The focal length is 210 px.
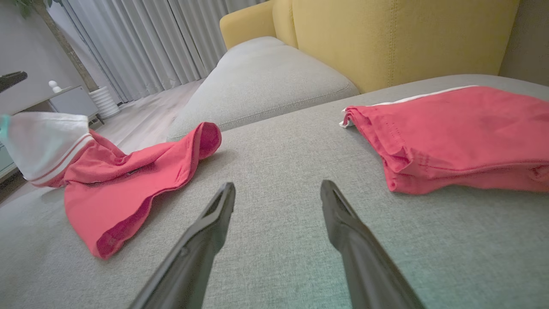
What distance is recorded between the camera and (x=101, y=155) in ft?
1.154

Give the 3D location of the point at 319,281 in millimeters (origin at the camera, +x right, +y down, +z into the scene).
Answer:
(29, 70, 135)

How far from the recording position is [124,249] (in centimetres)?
19.3

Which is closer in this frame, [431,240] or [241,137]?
[431,240]

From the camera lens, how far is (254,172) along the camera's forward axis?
23.7 centimetres

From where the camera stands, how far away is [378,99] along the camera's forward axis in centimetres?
34.5

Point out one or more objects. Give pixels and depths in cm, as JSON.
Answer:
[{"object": "yellow backrest", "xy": [386, 39], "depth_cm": 44.3}]

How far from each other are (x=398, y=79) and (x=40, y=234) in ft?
2.236

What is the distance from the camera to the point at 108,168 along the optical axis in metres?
0.318

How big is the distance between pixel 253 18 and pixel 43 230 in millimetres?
2620

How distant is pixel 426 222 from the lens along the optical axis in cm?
14.7

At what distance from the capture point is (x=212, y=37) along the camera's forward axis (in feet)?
9.882

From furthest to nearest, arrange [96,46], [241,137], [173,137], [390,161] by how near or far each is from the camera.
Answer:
[96,46] > [173,137] > [241,137] > [390,161]

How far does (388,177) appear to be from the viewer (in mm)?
180

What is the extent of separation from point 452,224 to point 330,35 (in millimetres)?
754

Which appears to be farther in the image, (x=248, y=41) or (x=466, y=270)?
(x=248, y=41)

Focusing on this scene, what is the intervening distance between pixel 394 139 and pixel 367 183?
0.044m

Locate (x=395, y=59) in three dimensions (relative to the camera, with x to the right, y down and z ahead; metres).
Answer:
(0.261, -0.246, 0.454)
